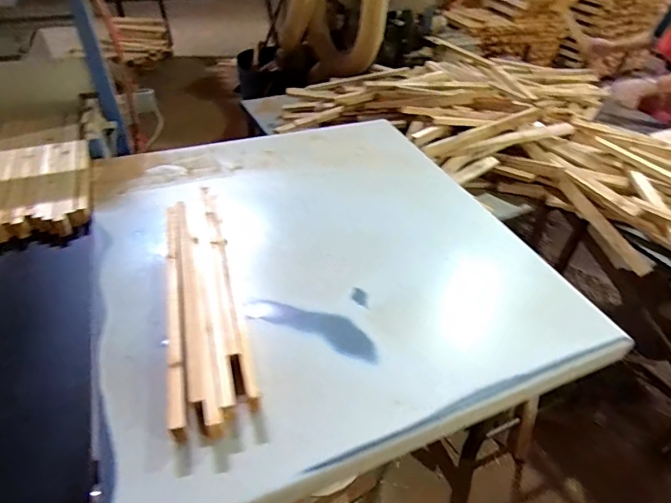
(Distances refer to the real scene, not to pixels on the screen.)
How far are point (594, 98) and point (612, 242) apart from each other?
43.46 inches

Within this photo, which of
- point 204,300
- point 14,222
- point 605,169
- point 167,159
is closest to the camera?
point 204,300

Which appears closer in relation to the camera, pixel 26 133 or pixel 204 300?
pixel 204 300

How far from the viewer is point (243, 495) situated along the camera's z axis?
530mm

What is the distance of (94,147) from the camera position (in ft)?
3.678

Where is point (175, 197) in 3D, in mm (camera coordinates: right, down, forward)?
(-372, -126, 986)

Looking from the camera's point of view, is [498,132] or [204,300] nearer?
[204,300]

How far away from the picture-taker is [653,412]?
1.519 meters

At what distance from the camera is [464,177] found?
1449mm

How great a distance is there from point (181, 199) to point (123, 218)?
131 millimetres

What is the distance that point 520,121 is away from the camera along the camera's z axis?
1517 millimetres

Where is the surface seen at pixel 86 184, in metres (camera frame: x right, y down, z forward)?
(-0.617, -0.167, 1.053)

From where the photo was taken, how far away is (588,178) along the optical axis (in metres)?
1.369

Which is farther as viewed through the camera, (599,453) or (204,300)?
(599,453)

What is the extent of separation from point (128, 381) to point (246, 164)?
0.633 metres

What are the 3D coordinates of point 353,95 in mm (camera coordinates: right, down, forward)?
(72, -617, 1676)

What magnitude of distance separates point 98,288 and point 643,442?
1823 millimetres

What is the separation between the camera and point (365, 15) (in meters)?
2.100

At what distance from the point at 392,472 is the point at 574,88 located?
1926mm

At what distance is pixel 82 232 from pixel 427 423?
802mm

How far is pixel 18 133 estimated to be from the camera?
1171 mm

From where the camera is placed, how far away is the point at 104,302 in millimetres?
775

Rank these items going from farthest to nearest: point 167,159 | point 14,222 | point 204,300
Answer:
1. point 167,159
2. point 14,222
3. point 204,300
